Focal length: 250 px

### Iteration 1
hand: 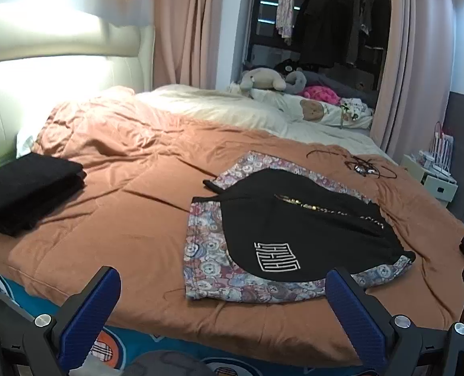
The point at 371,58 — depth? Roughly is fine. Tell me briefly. Around 2.2 meters.
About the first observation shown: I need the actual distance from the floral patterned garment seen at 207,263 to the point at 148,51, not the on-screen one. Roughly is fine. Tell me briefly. Roughly 1.8 meters in a straight line.
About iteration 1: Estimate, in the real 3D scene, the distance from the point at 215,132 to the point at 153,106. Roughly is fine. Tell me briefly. My estimate is 0.4 meters.

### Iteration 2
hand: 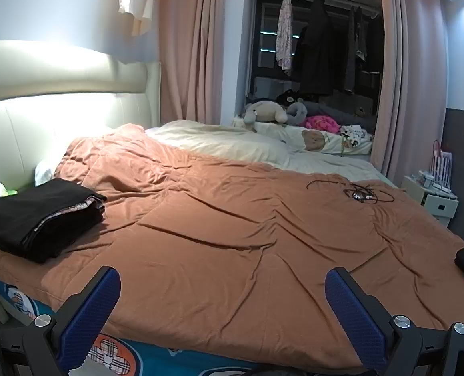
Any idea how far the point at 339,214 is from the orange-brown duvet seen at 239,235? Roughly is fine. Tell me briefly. They're about 0.4 meters apart.
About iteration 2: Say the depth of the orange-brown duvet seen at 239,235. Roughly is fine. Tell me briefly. 0.7 meters from the camera.
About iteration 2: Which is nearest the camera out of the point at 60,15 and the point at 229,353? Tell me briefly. Looks like the point at 229,353.
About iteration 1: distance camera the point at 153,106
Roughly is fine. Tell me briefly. Looks like 1.2 meters.
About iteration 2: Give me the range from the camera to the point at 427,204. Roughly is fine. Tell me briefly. About 1.4 meters.
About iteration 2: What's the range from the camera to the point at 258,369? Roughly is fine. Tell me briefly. Roughly 0.4 meters from the viewpoint.
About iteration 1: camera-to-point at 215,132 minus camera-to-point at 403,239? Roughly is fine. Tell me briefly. That's about 0.6 meters.
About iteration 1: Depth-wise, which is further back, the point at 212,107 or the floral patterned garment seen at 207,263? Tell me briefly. The farther one is the point at 212,107.
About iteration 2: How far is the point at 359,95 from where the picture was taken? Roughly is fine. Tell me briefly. 2.4 meters.
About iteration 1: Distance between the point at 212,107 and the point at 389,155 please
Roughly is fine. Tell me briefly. Roughly 1.4 meters.
